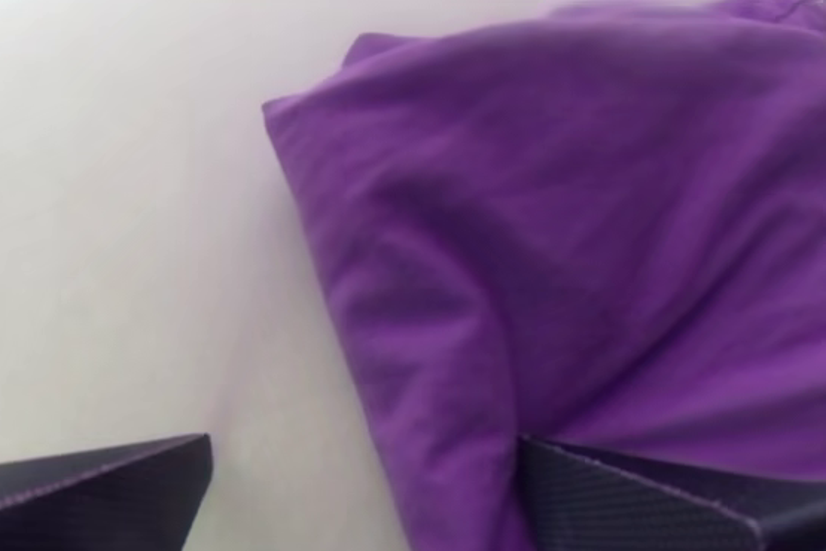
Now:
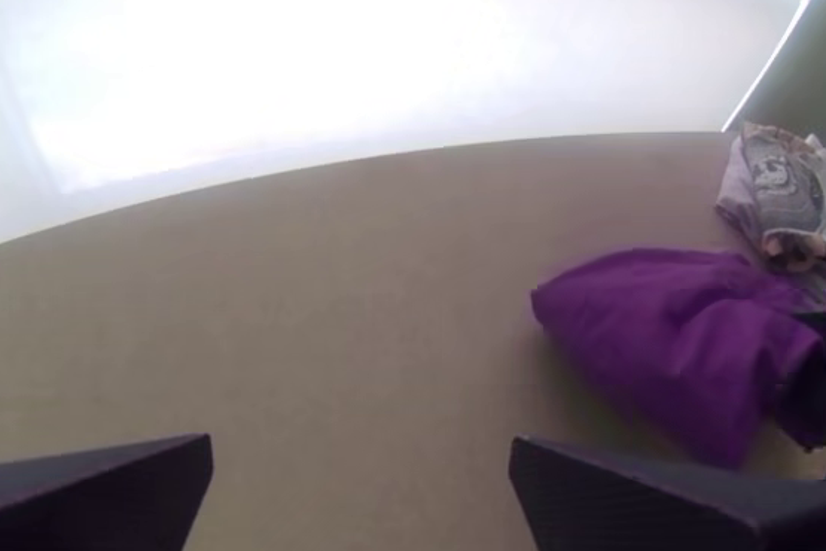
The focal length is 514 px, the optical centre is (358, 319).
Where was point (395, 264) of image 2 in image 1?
[85, 65]
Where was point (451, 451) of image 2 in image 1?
hidden
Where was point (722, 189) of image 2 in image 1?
out of view
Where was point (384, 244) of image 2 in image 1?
[76, 39]
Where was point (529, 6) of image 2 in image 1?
out of view
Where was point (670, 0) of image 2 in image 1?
out of view
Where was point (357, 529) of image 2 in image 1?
out of view
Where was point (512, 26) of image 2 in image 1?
out of view
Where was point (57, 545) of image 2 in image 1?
on the gripper
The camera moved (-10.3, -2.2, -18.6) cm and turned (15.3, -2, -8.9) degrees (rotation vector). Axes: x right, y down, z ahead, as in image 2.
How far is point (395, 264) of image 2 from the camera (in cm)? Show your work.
Same point in image 1: (85, 65)
Lens distortion: too large to triangulate
Estimated depth: about 35.4 cm
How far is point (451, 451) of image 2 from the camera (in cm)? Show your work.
Same point in image 1: hidden, so can't triangulate
Estimated depth: about 29.4 cm
